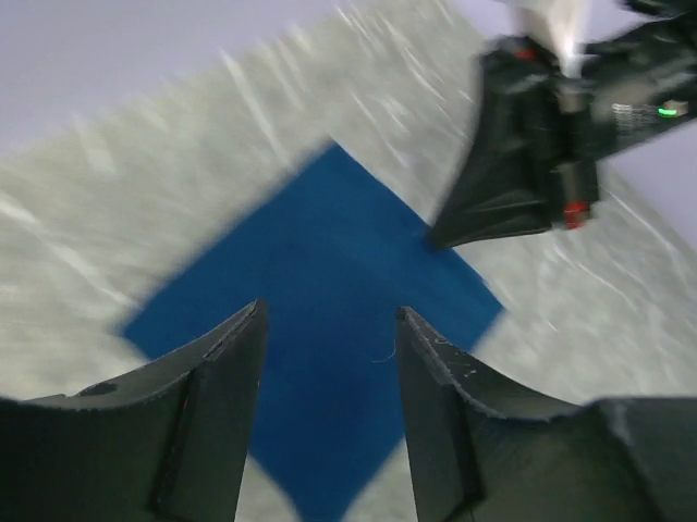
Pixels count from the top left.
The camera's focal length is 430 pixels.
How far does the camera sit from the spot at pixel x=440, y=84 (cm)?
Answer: about 50.9 centimetres
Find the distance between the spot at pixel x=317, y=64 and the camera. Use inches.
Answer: about 18.2 inches
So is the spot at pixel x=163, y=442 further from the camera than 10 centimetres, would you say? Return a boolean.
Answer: false
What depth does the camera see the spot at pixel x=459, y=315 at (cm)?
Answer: about 38.9 centimetres
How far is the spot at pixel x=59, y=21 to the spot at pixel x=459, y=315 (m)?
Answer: about 0.431 metres
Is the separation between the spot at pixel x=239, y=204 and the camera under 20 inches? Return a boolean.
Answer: true
